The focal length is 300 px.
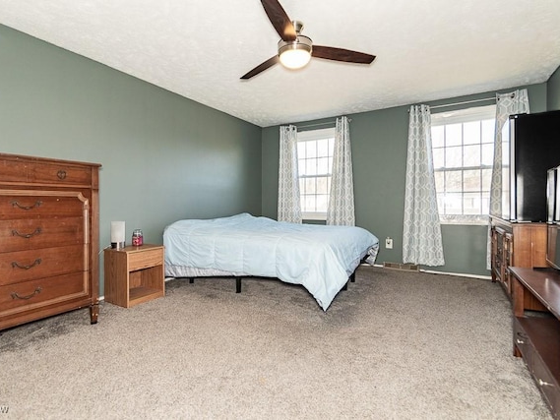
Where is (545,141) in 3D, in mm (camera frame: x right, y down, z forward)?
(2489, -647, 2930)

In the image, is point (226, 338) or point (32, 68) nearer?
point (226, 338)

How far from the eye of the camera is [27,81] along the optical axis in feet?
8.34

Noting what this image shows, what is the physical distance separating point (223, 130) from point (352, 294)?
321 centimetres

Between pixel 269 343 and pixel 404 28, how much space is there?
2745mm

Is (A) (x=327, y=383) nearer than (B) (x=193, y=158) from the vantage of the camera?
Yes

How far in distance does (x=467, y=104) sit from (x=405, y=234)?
1942 mm

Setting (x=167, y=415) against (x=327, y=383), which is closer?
(x=167, y=415)

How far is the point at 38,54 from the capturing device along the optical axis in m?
2.61

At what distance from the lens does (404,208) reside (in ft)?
15.1

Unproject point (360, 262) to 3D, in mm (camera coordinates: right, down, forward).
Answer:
(959, 624, 3646)

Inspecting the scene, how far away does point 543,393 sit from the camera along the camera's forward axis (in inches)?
58.3

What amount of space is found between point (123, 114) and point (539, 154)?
14.1ft

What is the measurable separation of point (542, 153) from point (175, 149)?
159 inches

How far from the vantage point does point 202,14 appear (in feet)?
7.58

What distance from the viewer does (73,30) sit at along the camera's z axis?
2.50 metres

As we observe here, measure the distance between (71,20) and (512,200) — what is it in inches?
168

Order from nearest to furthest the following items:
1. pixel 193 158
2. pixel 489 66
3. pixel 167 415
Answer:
pixel 167 415 → pixel 489 66 → pixel 193 158

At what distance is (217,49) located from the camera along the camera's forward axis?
286 cm

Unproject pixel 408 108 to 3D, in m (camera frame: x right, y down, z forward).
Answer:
(1.91, -1.51, 4.56)

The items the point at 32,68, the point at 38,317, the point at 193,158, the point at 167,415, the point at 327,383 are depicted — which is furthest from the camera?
the point at 193,158

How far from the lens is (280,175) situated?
18.0 ft

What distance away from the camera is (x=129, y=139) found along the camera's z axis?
3.40 metres
